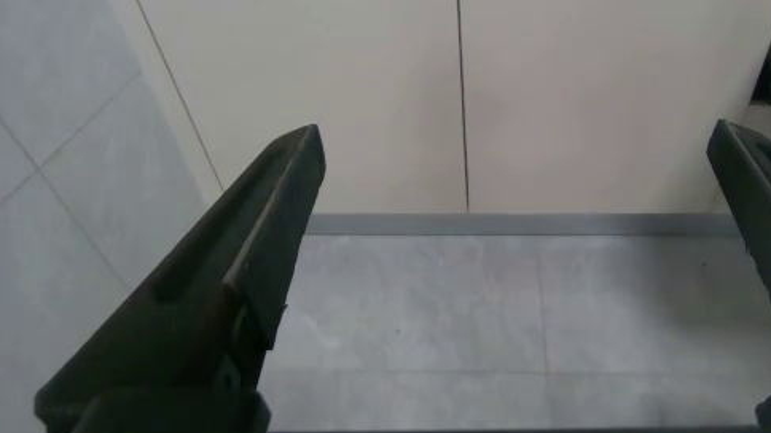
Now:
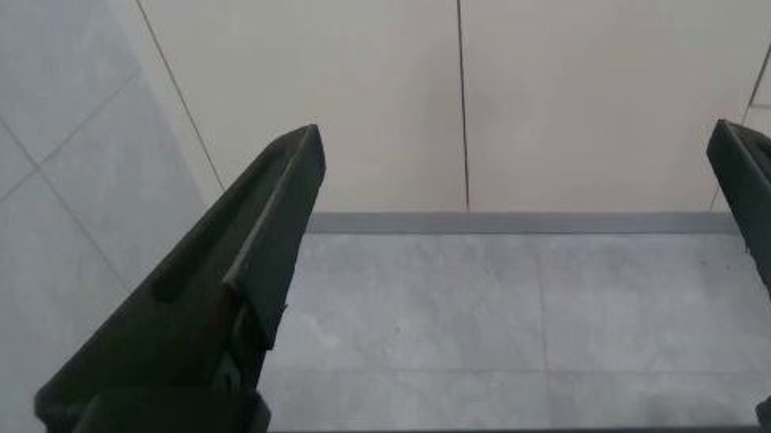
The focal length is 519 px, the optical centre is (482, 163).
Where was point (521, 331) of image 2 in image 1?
[521, 333]
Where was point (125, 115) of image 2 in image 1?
[125, 116]
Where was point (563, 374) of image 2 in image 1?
[562, 376]
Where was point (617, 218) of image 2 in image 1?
[616, 220]
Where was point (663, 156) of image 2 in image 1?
[662, 158]
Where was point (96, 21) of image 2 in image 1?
[97, 22]
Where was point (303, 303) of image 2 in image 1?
[303, 304]
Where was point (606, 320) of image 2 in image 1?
[605, 322]
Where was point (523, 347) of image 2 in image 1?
[522, 349]
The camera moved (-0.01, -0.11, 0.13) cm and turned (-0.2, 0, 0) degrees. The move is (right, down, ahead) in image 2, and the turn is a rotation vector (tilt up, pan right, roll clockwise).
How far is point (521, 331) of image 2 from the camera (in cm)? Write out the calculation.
Match in image 1: (521, 333)
Lens distortion: small
Corrected for the turn = (521, 333) rotated by (0.2, 0, 0) degrees = (521, 331)
Disparity in x = 521 - 521 = 0 px, too small to triangulate
Depth by eye ≈ 87.8 cm
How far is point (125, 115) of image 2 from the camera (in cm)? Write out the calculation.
Match in image 1: (125, 116)
Lens distortion: small
Corrected for the turn = (125, 116) rotated by (0.2, 0, 0) degrees = (125, 114)
Disparity in y = 114 - 115 = -1 px, too small to triangulate
Depth by eye ≈ 68.7 cm
